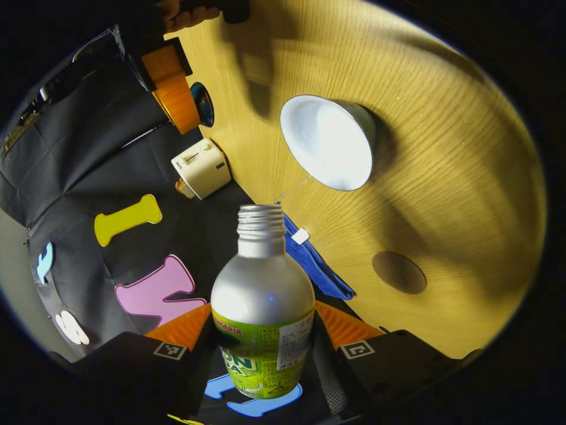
From where the camera sits, does the round brown coaster at (398, 272) lie nearer than the surface at (418, 212)? Yes or no? No
Depth of the surface at (408, 206) from the viewer, in cm? 16.0
Tell me if the surface at (187, 265) is nearer to the camera than 30 cm. Yes or no? No
So how far away from us is the surface at (327, 245) in this picture, in cm? 39.6
What depth would a depth sensor at the camera report for the surface at (132, 329), in cm? 31.4
depth from camera for the surface at (344, 336)
(Unit: cm) 8.1
In three-dimensional space, how far apart are the round brown coaster at (398, 272) and the surface at (408, 206), in cm? 14.5
